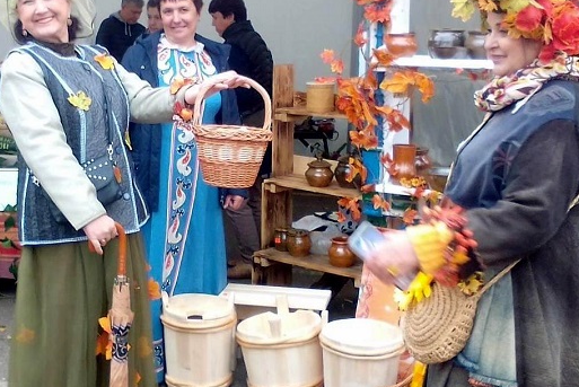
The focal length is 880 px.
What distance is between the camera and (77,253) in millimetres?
3071

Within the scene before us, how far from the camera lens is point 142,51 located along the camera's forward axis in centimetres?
403

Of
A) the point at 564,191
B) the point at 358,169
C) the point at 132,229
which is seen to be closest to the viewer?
the point at 564,191

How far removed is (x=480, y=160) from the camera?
208cm

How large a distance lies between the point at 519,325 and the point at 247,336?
1.91m

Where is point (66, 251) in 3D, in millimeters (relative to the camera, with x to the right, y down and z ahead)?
(-783, 201, 3048)

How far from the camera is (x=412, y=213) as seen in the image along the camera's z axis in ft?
14.1

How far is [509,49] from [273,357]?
82.4 inches

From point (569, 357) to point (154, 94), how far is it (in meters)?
1.84

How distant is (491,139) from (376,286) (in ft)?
7.15

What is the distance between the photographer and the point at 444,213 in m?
2.02

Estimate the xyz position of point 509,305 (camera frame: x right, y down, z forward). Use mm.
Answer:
(525, 267, 2112)

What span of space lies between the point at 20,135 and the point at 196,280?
1566 millimetres

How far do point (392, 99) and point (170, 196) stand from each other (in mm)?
1213

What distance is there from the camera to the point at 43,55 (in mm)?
2958

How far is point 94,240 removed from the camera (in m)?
2.86

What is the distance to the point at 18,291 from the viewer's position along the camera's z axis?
10.2ft

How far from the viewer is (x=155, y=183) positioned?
4039mm

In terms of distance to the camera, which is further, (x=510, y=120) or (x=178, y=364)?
(x=178, y=364)

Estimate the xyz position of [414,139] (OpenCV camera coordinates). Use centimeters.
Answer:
(78, -34, 555)

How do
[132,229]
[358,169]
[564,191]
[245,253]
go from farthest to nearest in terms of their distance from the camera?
[245,253], [358,169], [132,229], [564,191]

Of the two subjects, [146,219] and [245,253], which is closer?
[146,219]
